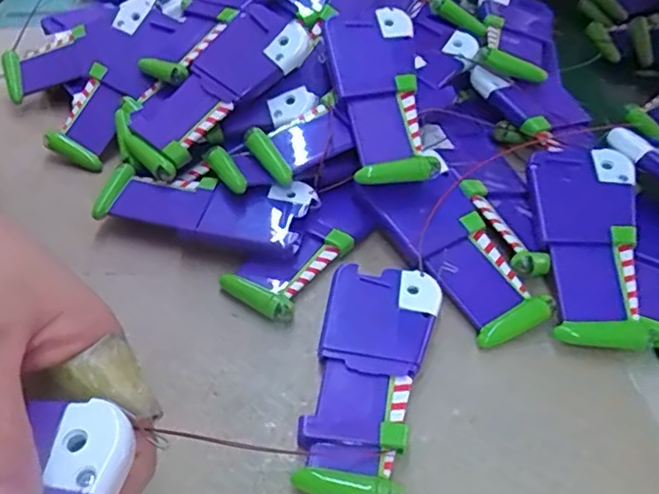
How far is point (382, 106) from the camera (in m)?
0.329
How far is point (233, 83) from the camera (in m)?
0.353
